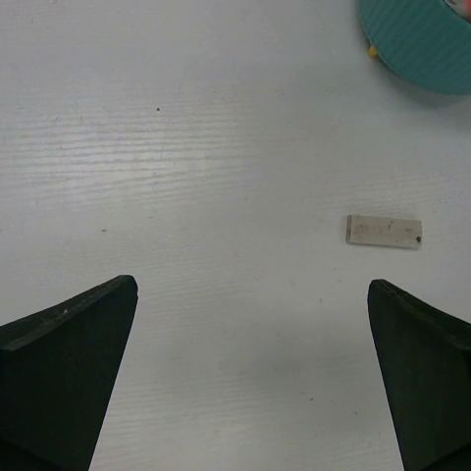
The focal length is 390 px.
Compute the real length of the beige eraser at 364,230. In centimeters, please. 5.5
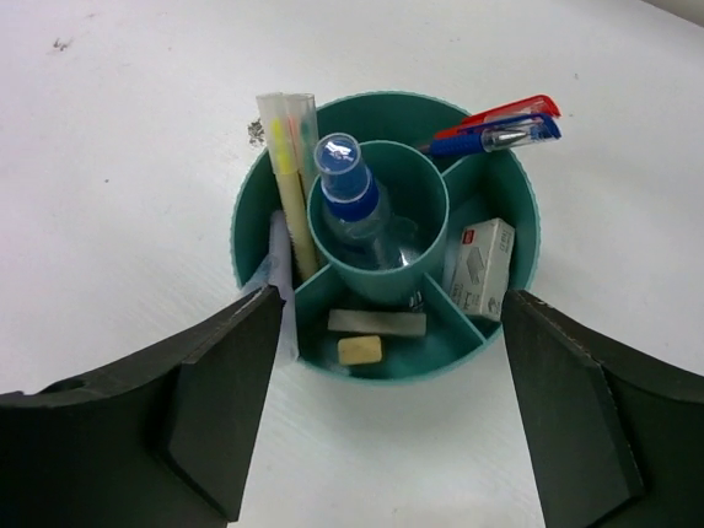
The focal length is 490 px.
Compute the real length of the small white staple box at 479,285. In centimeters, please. 5.2
